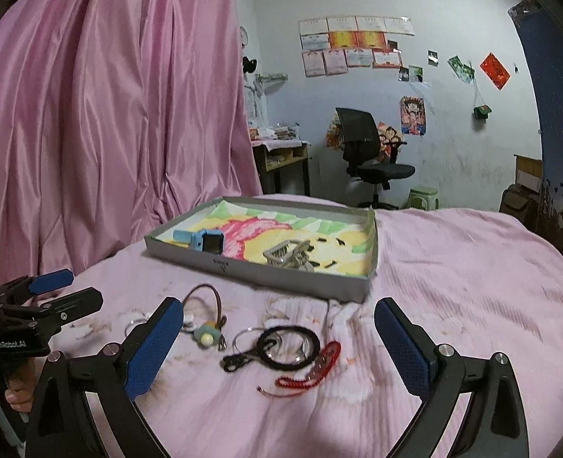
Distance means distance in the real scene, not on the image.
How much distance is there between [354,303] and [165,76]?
1.133 meters

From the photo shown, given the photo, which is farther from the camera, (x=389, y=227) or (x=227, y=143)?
(x=227, y=143)

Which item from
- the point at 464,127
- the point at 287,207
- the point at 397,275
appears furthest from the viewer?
the point at 464,127

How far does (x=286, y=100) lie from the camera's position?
2.028 m

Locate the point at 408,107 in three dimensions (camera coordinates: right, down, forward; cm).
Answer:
(116.0, -110.8, 169.7)

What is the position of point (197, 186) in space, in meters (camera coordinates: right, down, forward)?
(-0.364, -0.188, 0.964)

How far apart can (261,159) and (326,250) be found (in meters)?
0.871

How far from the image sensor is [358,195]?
7.041 ft

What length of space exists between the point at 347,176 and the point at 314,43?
1395 mm

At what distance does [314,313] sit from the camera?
0.231m

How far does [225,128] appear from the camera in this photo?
3.571 ft

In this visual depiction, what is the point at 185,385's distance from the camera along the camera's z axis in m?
0.136

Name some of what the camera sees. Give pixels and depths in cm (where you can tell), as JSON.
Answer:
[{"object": "shallow grey box", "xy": [260, 272], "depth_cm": 27.1}, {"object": "red braided cord bracelet", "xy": [315, 369]}, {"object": "small pale round charm", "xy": [207, 337], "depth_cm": 18.4}, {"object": "clasp", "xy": [288, 346], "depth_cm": 18.9}, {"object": "blue watch", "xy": [203, 241], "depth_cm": 31.3}, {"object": "grey metal watch band", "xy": [288, 258]}]

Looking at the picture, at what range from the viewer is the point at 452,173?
68.61 inches

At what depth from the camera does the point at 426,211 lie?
1.770 ft

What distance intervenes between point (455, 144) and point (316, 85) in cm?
143.7

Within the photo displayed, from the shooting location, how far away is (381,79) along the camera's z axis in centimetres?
168.1
